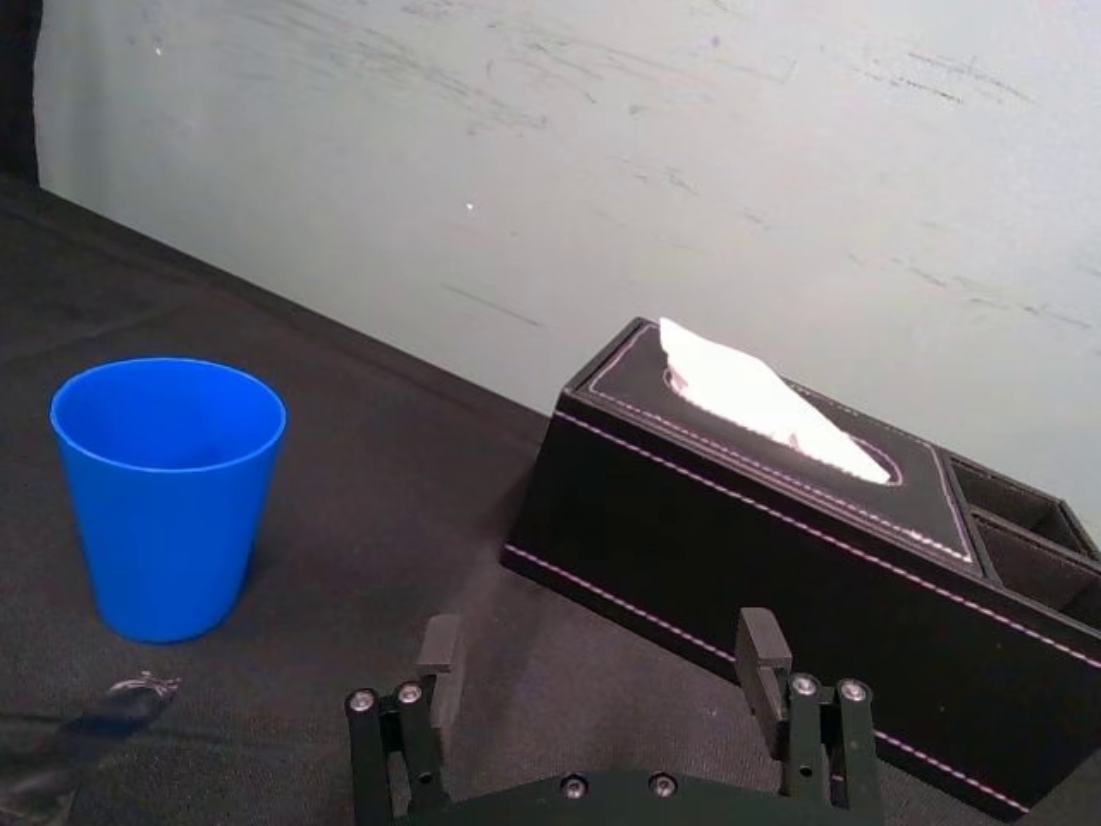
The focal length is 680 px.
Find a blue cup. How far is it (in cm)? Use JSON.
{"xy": [169, 439], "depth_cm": 24.2}
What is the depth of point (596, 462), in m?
0.28
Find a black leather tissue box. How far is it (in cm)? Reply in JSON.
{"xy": [941, 585], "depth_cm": 24.5}
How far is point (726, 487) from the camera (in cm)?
26.0
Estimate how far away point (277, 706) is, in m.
0.22
